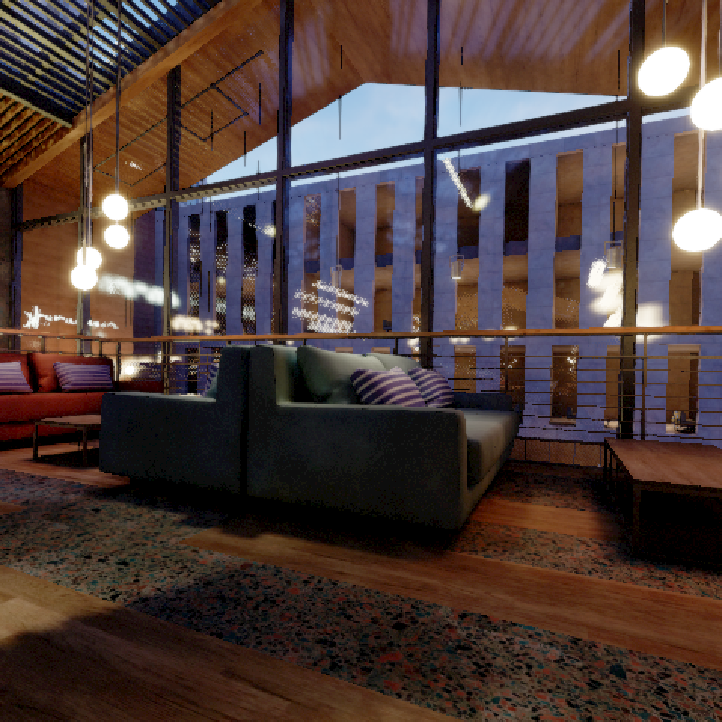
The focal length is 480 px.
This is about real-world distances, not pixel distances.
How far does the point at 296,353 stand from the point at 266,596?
1300mm

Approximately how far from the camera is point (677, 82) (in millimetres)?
2426

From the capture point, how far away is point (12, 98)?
22.7 feet

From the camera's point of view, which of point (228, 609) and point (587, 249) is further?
point (587, 249)

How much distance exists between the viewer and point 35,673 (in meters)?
1.05

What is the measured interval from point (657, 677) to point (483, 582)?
1.91 feet

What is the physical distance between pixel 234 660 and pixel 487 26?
8.08 meters

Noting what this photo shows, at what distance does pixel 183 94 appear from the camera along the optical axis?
8200 millimetres

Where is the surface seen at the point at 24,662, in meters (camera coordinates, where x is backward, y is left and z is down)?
(-1.09, 0.83, 0.75)

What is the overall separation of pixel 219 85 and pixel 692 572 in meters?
9.19

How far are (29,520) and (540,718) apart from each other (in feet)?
7.32

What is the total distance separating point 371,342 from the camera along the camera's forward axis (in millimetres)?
24109

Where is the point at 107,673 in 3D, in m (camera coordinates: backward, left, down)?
(-1.08, 0.61, 0.75)

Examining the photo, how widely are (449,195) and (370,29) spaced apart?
632 inches

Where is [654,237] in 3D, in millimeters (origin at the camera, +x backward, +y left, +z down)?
(-20098, -11186, -4707)

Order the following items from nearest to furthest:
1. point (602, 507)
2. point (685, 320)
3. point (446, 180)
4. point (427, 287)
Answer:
point (602, 507) < point (427, 287) < point (446, 180) < point (685, 320)

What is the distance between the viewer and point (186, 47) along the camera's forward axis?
7.00 metres

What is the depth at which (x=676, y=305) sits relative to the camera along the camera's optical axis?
2582 centimetres

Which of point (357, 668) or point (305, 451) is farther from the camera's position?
point (305, 451)

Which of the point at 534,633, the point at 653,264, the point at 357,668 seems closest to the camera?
the point at 357,668

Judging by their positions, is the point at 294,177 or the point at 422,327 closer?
the point at 422,327

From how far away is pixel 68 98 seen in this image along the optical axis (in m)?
7.40

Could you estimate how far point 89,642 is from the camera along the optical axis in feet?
3.91
